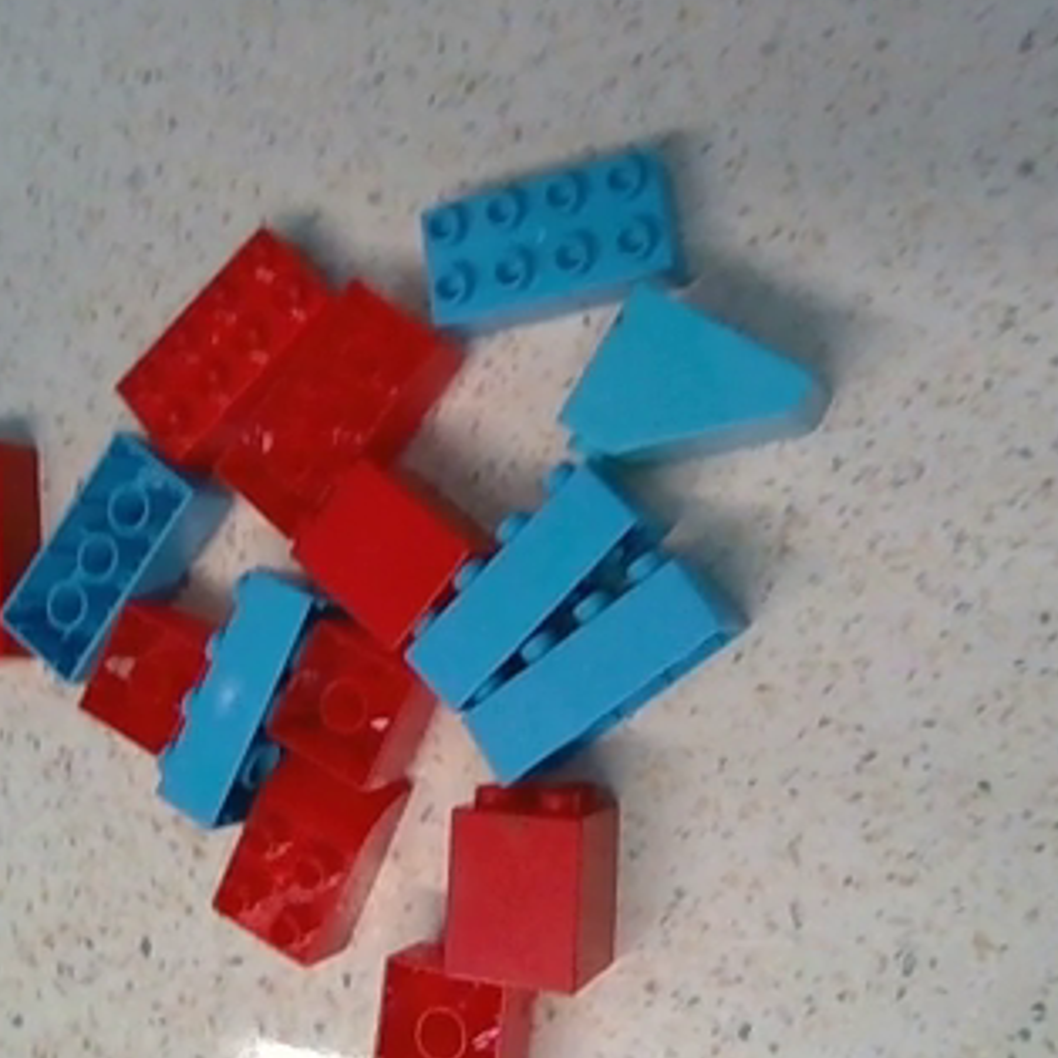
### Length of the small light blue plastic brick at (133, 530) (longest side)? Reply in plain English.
It's about 2.5 in long.

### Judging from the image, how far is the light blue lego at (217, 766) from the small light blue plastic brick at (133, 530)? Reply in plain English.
~2.8 in

